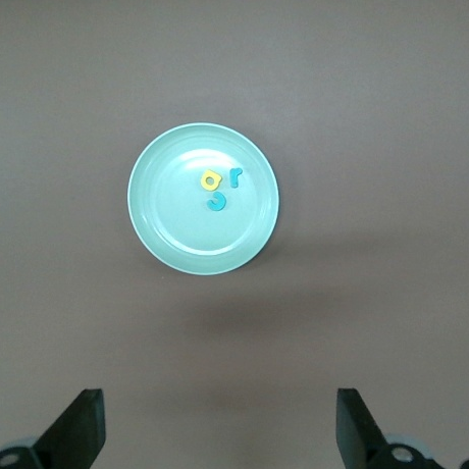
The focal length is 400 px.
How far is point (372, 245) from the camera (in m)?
0.541
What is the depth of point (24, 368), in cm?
59.2
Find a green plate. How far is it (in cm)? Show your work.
Pixel: (162, 228)
Endpoints: (127, 198), (279, 198)
Apparent size = 279 - 127 = 152 px
True size: about 19.8 cm
Distance = focal length * true size / apparent size = 400 * 19.8 / 152 = 52.1 cm
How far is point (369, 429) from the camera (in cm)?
11.7
